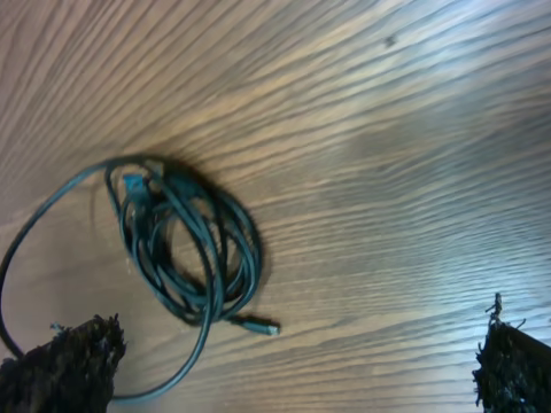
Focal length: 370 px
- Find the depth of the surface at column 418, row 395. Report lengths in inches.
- Roughly 9 in from the viewpoint.
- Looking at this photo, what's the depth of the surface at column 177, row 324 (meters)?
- It's about 0.34 m away.
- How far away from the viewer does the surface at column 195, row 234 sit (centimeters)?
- Roughly 26 cm.
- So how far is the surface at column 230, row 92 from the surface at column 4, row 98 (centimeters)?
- Close to 24 cm.
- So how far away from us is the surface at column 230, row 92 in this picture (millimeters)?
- It's about 224 mm away.
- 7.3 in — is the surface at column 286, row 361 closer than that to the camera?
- no
